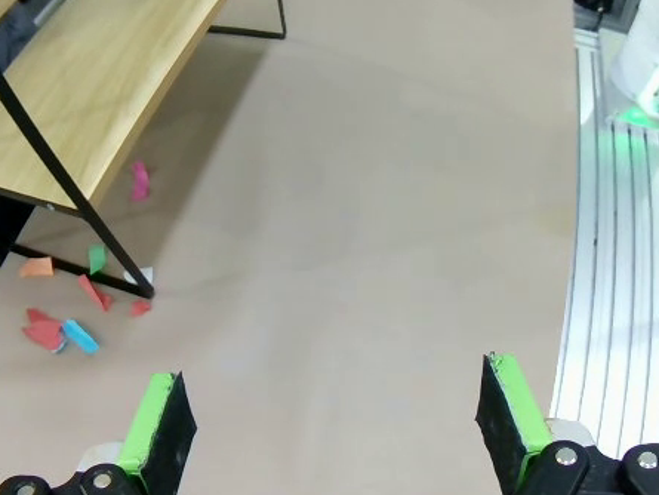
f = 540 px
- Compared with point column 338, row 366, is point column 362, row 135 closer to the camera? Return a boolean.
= False
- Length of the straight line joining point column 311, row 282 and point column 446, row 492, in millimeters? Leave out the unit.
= 232
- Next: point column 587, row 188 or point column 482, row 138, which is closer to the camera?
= point column 482, row 138
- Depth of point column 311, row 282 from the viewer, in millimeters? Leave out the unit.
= 516
